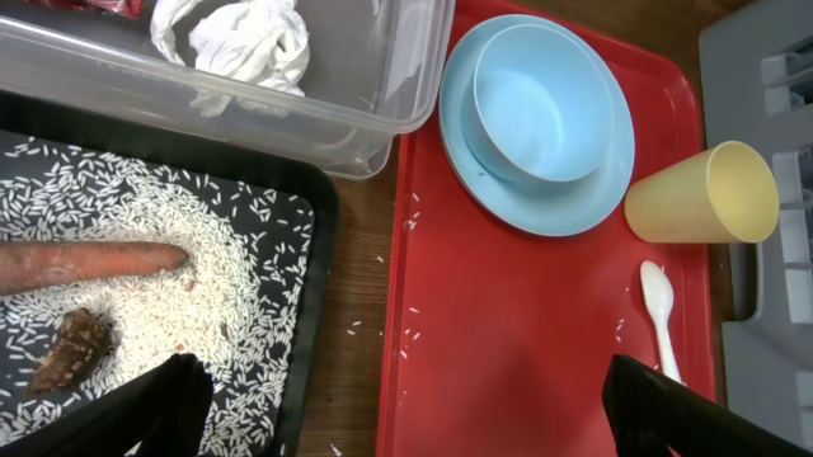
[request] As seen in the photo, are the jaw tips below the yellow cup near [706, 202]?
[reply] Yes.
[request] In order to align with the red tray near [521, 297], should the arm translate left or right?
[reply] Right.
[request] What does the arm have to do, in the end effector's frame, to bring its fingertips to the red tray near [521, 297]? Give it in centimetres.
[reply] Right: 8.9 centimetres, down: 11.5 centimetres and forward: 19.3 centimetres.
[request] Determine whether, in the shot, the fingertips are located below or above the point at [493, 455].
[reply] Above.
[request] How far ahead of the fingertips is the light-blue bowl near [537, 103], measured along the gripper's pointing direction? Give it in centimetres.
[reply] 29.1 centimetres.
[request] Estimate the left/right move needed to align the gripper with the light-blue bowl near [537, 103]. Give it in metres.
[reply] Right: 0.112 metres.
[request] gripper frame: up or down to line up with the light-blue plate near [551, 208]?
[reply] Down.
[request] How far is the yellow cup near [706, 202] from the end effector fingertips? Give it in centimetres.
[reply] 29.0 centimetres.
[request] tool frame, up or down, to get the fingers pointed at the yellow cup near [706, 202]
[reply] Down.
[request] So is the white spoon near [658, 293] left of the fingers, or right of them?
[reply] Right.
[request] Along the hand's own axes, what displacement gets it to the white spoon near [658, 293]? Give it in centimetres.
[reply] Right: 21.9 centimetres, down: 13.4 centimetres and forward: 22.5 centimetres.
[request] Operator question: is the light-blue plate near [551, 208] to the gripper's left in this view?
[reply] No.
